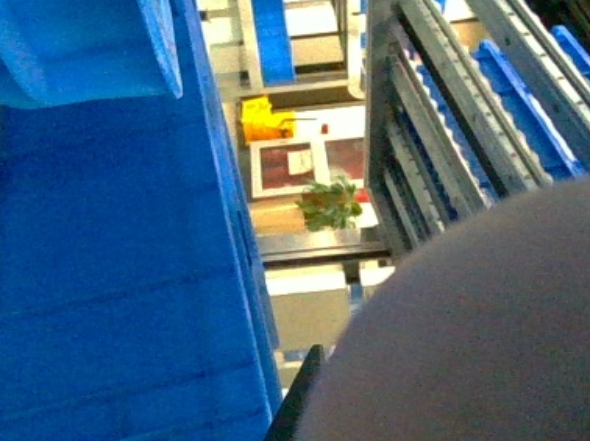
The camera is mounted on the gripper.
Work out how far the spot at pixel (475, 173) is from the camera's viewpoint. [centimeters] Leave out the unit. 104
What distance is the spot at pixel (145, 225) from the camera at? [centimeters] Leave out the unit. 42
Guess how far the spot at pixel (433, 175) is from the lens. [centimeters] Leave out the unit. 125
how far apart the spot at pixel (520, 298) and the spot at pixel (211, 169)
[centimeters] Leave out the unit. 39
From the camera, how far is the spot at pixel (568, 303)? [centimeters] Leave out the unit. 6
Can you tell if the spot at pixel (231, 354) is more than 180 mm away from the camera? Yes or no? Yes
